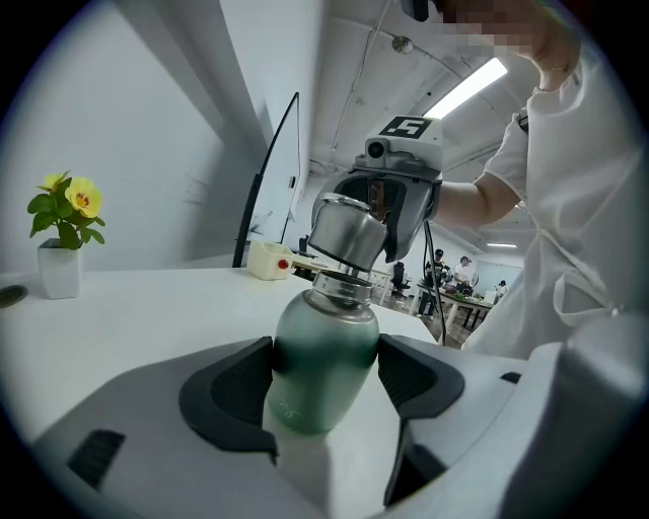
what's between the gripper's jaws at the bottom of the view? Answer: it's holding a green bottle with a metal neck.
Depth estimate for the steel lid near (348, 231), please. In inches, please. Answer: 3.3 inches
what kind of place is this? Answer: an office or lab room
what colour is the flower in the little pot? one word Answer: yellow
